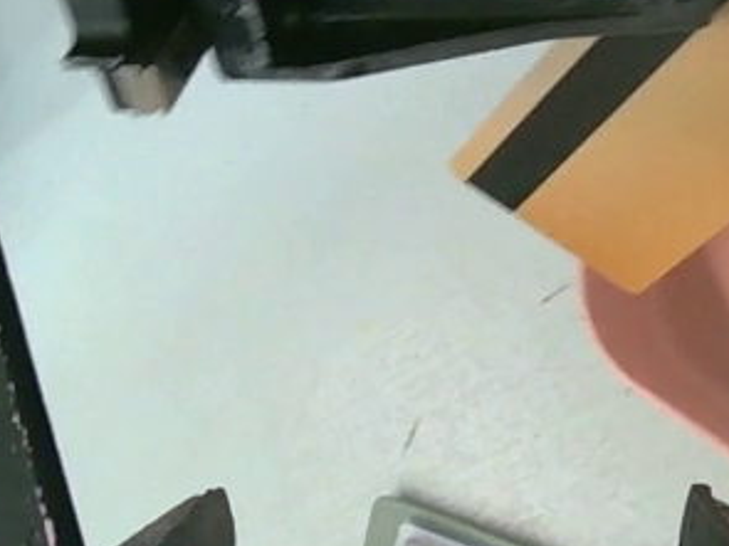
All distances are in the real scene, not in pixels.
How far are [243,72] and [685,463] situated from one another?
0.184m

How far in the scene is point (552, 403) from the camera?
0.333 metres

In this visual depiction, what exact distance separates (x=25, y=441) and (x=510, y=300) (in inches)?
9.61

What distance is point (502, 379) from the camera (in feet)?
1.132

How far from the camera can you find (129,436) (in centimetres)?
44.2

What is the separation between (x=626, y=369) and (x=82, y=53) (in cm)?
16.3

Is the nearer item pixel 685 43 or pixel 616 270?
pixel 685 43

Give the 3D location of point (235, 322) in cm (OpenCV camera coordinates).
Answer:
(-4.8, 2.0, 41.6)

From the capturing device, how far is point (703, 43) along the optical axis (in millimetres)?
193

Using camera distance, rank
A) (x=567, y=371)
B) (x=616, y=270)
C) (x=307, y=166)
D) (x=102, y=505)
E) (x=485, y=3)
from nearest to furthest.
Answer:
(x=485, y=3) → (x=616, y=270) → (x=567, y=371) → (x=307, y=166) → (x=102, y=505)

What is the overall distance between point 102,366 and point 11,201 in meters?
0.100

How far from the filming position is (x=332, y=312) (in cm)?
39.0

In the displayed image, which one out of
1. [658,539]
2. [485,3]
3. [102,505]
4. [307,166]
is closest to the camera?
[485,3]

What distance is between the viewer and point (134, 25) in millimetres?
180

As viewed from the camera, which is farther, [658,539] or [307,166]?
[307,166]

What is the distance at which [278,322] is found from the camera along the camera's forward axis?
404 mm

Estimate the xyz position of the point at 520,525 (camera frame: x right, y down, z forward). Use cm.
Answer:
(5.0, 8.1, 33.4)

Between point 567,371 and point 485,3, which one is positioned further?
point 567,371

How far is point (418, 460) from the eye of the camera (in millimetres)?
359

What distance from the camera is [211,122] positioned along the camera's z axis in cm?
43.8

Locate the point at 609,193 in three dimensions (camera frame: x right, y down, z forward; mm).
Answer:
(51, -16, 220)

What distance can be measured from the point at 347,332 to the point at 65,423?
0.153 metres

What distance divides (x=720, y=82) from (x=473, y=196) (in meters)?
0.167
